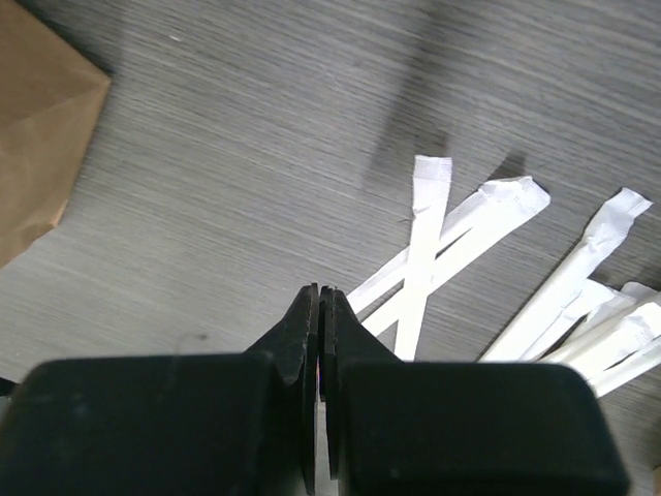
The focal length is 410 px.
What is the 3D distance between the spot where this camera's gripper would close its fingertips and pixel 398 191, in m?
0.07

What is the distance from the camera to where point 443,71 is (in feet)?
0.50

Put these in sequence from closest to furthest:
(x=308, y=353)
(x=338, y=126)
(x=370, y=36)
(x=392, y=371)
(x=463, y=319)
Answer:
(x=392, y=371) → (x=308, y=353) → (x=370, y=36) → (x=338, y=126) → (x=463, y=319)

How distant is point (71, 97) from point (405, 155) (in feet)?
0.45

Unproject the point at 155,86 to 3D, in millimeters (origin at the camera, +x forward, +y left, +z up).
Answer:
(179, 79, 72)

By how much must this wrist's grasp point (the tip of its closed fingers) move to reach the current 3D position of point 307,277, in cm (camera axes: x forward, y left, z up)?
(7.8, 1.1, 0.1)

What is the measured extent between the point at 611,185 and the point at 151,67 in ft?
0.66

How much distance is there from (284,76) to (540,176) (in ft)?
0.37

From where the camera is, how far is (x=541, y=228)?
18.0cm

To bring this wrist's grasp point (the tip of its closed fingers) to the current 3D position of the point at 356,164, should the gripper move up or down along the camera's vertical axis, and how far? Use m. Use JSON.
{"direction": "up", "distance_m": 0.055}

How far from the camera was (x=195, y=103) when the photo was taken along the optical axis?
180 mm

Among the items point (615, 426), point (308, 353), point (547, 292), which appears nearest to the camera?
point (308, 353)

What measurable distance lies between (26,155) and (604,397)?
0.32 meters

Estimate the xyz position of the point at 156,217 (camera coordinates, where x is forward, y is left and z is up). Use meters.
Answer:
(0.224, 0.098, 0.017)

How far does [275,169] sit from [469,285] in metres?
0.11

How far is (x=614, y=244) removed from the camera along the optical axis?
173mm

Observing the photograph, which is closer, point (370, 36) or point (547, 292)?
point (370, 36)

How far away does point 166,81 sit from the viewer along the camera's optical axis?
0.577 feet

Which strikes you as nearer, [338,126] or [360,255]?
[338,126]

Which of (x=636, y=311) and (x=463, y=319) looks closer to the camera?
(x=636, y=311)

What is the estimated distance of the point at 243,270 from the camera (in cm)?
23.5

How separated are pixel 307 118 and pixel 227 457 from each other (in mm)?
159

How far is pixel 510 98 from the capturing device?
0.15 metres

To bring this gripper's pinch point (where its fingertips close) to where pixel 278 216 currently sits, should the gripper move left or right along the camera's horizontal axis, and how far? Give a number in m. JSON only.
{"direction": "left", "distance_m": 0.025}

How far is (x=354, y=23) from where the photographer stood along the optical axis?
14.8cm

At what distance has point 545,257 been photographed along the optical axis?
18.9 centimetres

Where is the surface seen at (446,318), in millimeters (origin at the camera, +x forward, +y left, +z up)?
(224, -64, -39)
